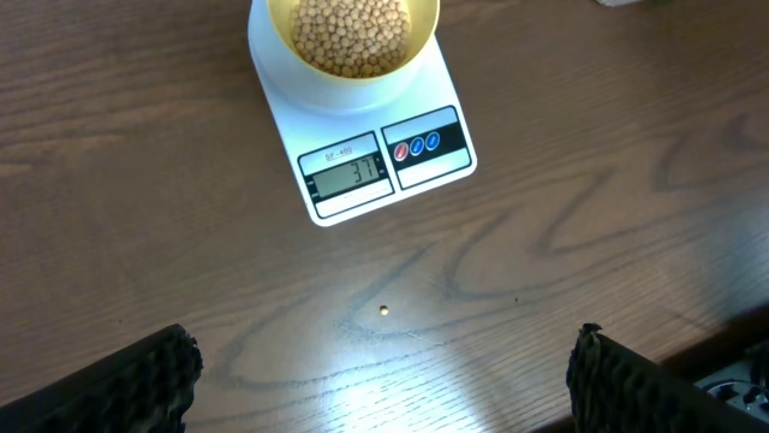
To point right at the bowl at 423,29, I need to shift 2.6 cm right and 7.0 cm up.
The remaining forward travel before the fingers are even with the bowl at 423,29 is 25.0 cm.
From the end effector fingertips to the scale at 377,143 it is 25.2 cm.
